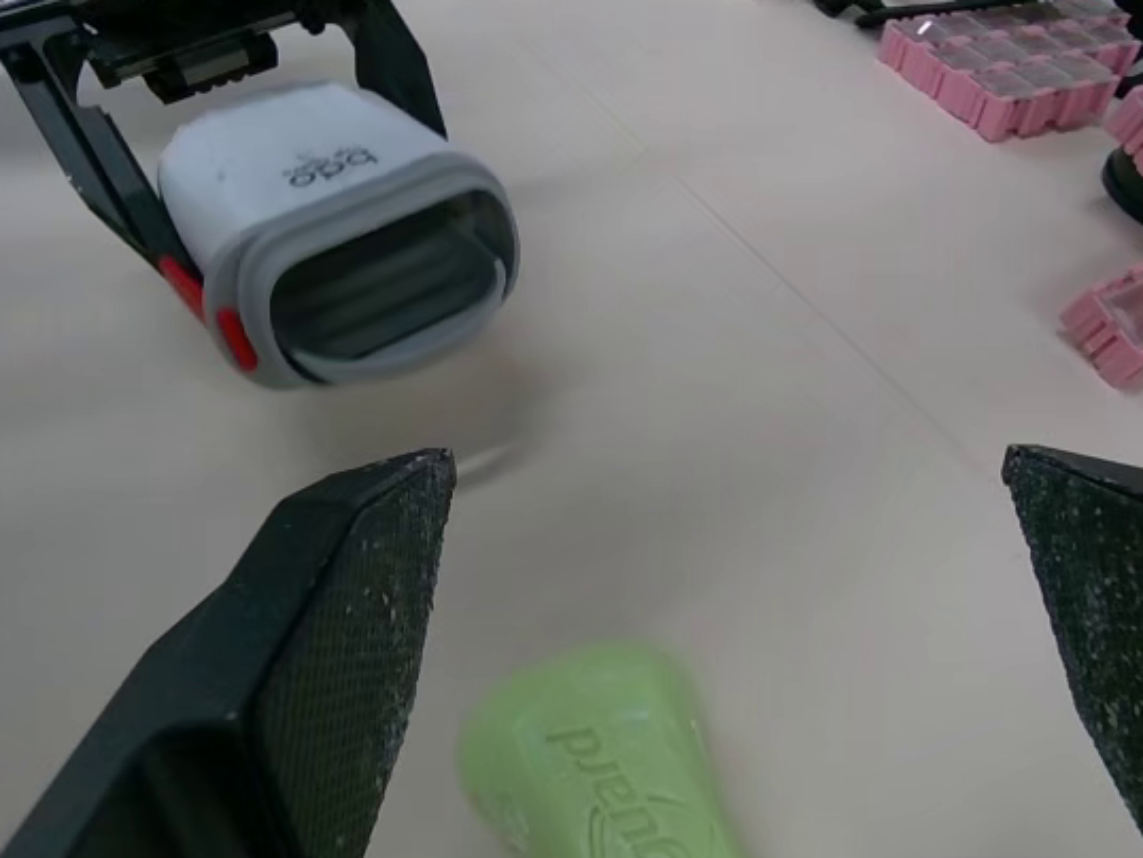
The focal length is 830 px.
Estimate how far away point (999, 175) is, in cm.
38.0
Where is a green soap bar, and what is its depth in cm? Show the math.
Pixel: (585, 763)
Endpoints: (517, 853), (709, 773)
Span in pixels = √((709 - 517)² + (853 - 773)²) = 208 px
Real span ≈ 3.8 cm
Depth = focal length · real span / span in pixels = 830 · 3.8 / 208 = 15.2 cm
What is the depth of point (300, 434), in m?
0.231
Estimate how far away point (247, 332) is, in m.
0.167
